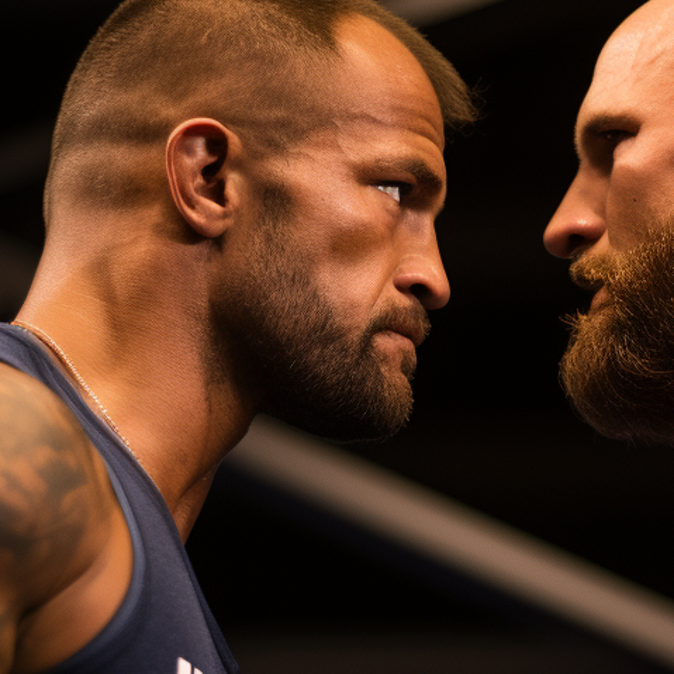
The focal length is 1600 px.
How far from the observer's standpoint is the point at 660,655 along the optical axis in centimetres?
462

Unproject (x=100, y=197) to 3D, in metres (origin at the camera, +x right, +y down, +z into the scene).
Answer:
(-0.30, -0.17, 2.06)

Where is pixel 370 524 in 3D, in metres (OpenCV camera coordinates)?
(0.10, 0.54, 4.59)

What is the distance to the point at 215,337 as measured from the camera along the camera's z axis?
204 cm

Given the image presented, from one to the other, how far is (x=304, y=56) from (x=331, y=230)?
0.76 ft

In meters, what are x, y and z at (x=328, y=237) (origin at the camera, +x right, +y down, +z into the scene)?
(-0.01, -0.13, 2.07)

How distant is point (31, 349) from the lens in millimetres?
1812

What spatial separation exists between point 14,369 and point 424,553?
303 cm

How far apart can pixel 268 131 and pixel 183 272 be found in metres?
0.21

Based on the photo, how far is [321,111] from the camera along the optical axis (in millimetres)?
2087

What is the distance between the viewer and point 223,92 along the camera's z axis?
6.82ft

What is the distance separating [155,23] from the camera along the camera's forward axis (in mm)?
2164

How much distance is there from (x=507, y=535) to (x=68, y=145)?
109 inches

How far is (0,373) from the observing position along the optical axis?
5.25 ft

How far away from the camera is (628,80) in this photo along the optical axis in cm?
227

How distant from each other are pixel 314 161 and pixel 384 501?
103 inches

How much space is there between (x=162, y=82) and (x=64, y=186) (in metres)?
0.18

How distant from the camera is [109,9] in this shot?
5.00 metres
